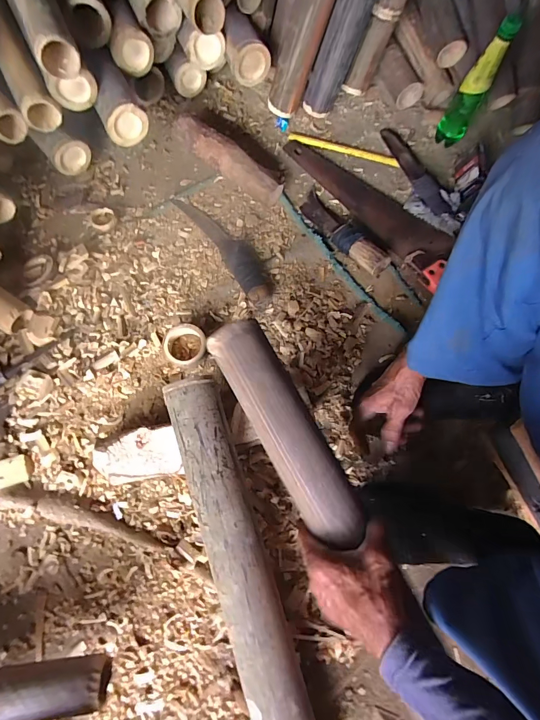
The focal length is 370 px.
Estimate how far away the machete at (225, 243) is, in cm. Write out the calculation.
Edges: (179, 199), (261, 301)
Actual size across the line of sight ≈ 24.9 cm
Size in the image = √((261 − 179)² + (301 − 199)²) = 131 px
Depth = focal length × actual size ÷ size in the image = 370 × 24.9 ÷ 131 = 70.3 cm
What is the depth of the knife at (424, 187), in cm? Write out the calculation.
Edges: (381, 129), (458, 230)
Actual size across the line of sight ≈ 26.0 cm
Size in the image = √((458 − 381)² + (230 − 129)²) = 127 px
Depth = focal length × actual size ÷ size in the image = 370 × 26.0 ÷ 127 = 75.7 cm
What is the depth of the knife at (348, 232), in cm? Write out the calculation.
Edges: (304, 201), (384, 271)
Actual size across the line of sight ≈ 20.3 cm
Size in the image = √((384 − 304)² + (271 − 201)²) = 106 px
Depth = focal length × actual size ÷ size in the image = 370 × 20.3 ÷ 106 = 70.9 cm
